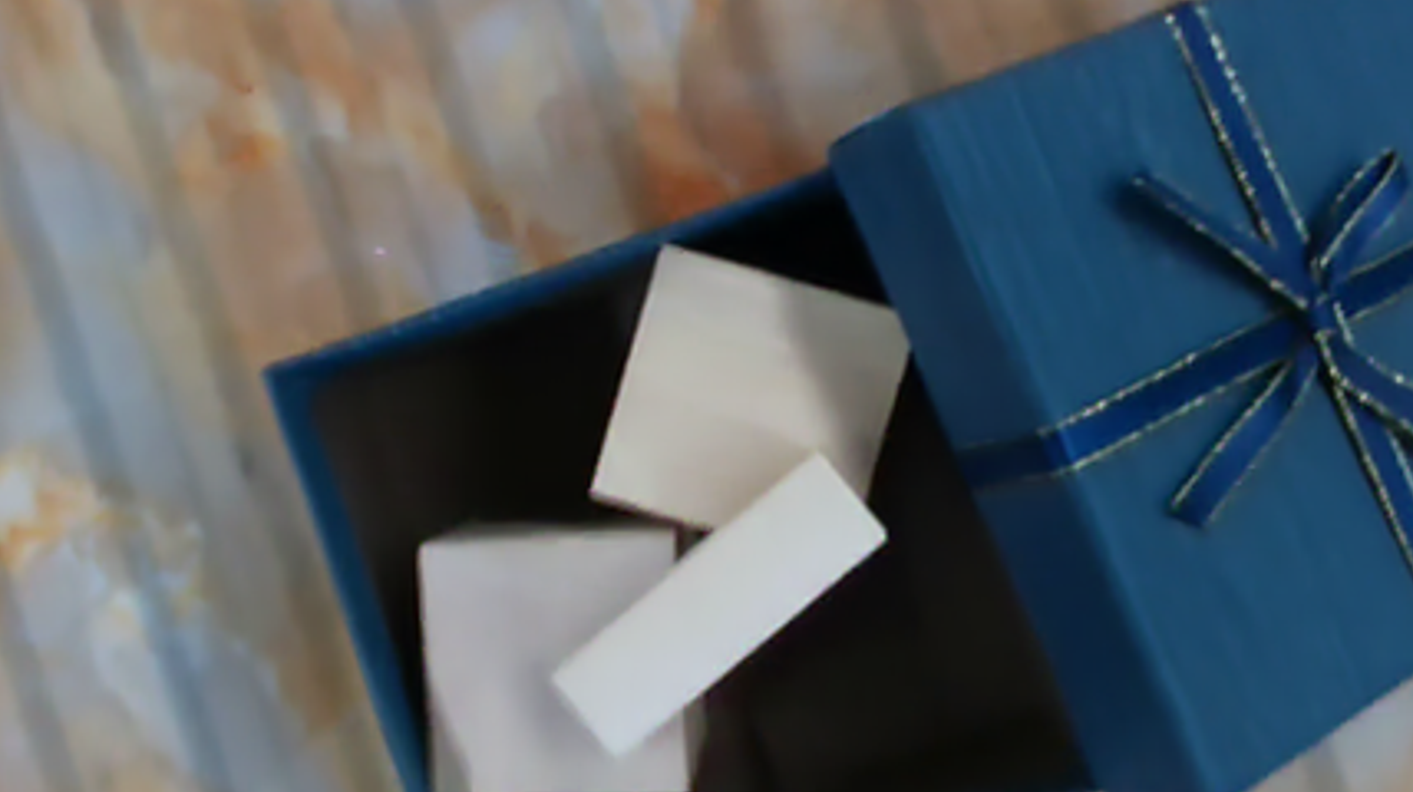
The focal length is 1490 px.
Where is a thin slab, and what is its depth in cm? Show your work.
Pixel: (724, 605)
Edges: (578, 720), (850, 495)
Apparent size = √((850 - 578)² + (720 - 495)²) = 353 px
Actual size ≈ 7.6 cm
Distance = focal length × actual size / apparent size = 1490 × 7.6 / 353 = 32.1 cm
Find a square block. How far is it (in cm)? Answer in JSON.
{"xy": [751, 381], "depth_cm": 33.4}
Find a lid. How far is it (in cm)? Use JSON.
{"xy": [1279, 354], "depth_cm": 31.5}
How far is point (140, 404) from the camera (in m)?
0.41
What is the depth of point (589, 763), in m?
0.34
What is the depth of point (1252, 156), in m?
0.32
